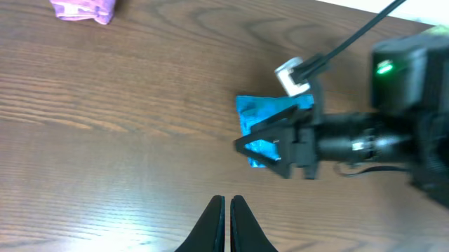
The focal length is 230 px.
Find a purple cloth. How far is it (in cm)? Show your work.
Location: (72, 10)
Opposite edges: (55, 12), (113, 12)
Size in the image = 113 - 55 = 58 px
Actual size ~ 9.6 cm
Distance from the camera = focal length * actual size / size in the image = 230 * 9.6 / 58 = 38.1 cm
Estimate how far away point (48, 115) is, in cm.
38.4
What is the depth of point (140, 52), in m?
0.434
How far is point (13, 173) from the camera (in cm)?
36.1
